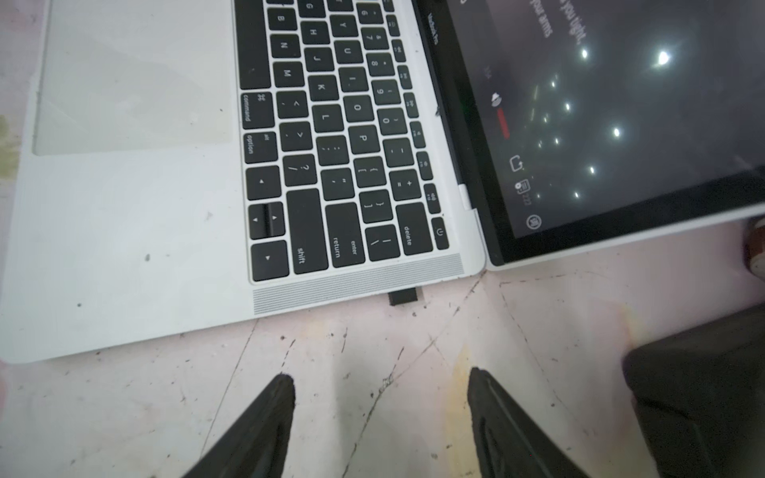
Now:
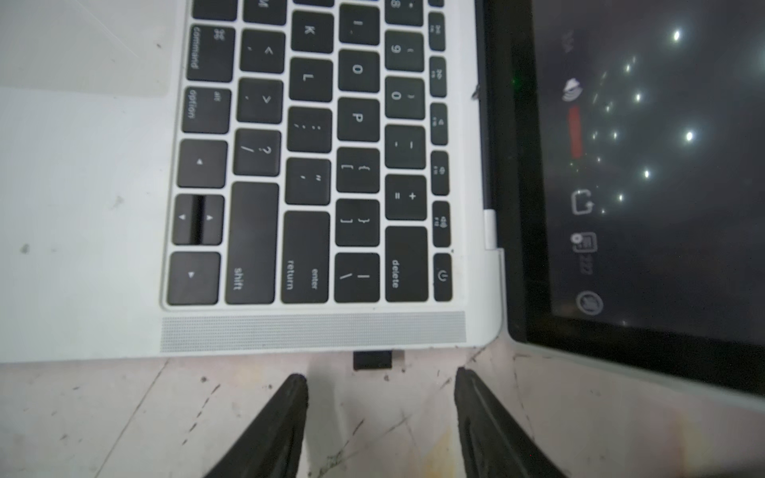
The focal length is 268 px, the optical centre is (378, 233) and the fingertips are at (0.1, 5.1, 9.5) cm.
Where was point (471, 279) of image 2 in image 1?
[459, 232]
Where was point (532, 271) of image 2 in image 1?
[496, 215]
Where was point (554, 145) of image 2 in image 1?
[492, 133]
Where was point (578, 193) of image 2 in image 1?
[513, 158]
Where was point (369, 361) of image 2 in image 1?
[401, 298]
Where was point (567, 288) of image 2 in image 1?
[520, 218]
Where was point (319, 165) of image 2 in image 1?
[343, 172]
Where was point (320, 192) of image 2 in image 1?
[347, 190]
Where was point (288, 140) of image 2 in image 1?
[319, 159]
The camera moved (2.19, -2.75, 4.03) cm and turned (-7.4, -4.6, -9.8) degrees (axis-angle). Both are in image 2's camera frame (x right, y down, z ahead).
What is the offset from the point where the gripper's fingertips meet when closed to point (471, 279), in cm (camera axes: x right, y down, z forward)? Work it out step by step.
In image 1: (459, 232)
Lens distortion: small
Corrected for the turn = (459, 232) rotated by (7.4, 4.6, 9.8) degrees = (486, 213)
Parallax in y = 213 - 279 = -66 px
Pixels from centre = 213 - 233 = -20 px
Depth = (focal length * move down - pixels from centre * move ahead) / parallax = (268 * (-2.75) - (-20) * 4.03) / (-66) = (-737 - (-80.6)) / (-66) = -656.4 / (-66) = 9.9 cm
Right of the camera = (x - centre x) * depth / focal length = (471 - 378) * 9.9 / 268 = 3.4 cm
Down from the camera = (y - centre y) * depth / focal length = (279 - 233) * 9.9 / 268 = 1.7 cm
From the fingertips = (right, down, depth) - fingertips = (3.4, 1.7, 9.9) - (0.1, 5.1, 9.5) = (3.3, -3.4, 0.4) cm
Between the fingers? no
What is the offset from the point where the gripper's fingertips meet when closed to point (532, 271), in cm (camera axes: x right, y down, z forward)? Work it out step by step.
In image 1: (496, 215)
Lens distortion: small
Corrected for the turn = (496, 215) rotated by (7.4, 4.6, 9.8) degrees = (529, 202)
Parallax in y = 202 - 271 = -69 px
Pixels from centre = 202 - 233 = -31 px
Depth = (focal length * move down - pixels from centre * move ahead) / parallax = (268 * (-2.75) - (-31) * 4.03) / (-69) = (-737 - (-124.93)) / (-69) = -612.07 / (-69) = 8.9 cm
Right of the camera = (x - centre x) * depth / focal length = (532 - 378) * 8.9 / 268 = 5.1 cm
Down from the camera = (y - centre y) * depth / focal length = (271 - 233) * 8.9 / 268 = 1.3 cm
From the fingertips = (right, down, depth) - fingertips = (5.1, 1.3, 8.9) - (0.1, 5.1, 9.5) = (5.0, -3.8, -0.6) cm
Between the fingers? no
